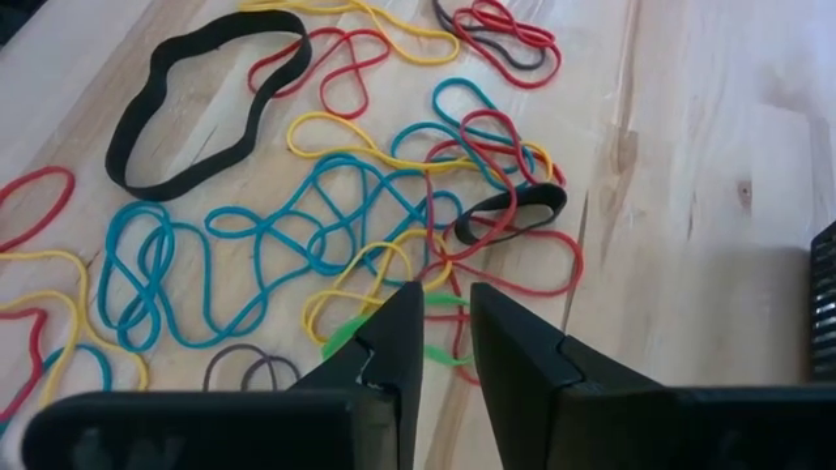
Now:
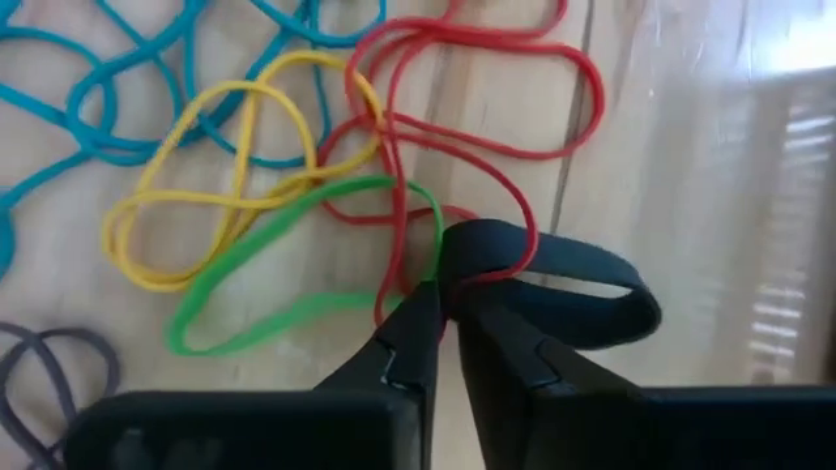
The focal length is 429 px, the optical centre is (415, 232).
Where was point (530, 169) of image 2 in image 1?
[543, 303]
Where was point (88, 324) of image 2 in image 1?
[290, 355]
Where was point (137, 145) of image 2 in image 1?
[332, 266]
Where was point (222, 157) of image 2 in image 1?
[370, 276]
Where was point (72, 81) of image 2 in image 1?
[309, 234]
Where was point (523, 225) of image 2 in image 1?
hidden
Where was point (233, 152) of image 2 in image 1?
[375, 274]
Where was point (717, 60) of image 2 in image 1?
[673, 242]
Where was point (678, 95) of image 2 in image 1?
[645, 262]
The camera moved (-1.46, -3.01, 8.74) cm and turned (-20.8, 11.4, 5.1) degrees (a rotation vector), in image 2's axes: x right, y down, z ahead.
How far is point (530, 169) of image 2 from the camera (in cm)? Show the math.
Same point in image 1: (543, 303)
Lens distortion: small
Corrected for the turn = (543, 303) rotated by (20.8, -11.4, -5.1) degrees = (453, 138)
Disparity in x = 453 - 530 = -77 px
Pixels from centre = 453 - 415 = 38 px
Depth = (focal length × move right - pixels from centre × move ahead) / disparity = (429 × (-1.46) - 38 × 8.74) / (-77) = (-626.34 - 332.12) / (-77) = -958.46 / (-77) = 12.4 cm
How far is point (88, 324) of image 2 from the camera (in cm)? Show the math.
Same point in image 1: (290, 355)
Lens distortion: small
Corrected for the turn = (290, 355) rotated by (20.8, -11.4, -5.1) degrees = (203, 214)
Disparity in x = 203 - 88 = 115 px
Pixels from centre = 203 - 415 = -212 px
Depth = (focal length × move right - pixels from centre × move ahead) / disparity = (429 × (-1.46) - (-212) × 8.74) / 115 = (-626.34 - (-1852.88)) / 115 = 1226.54 / 115 = 10.7 cm
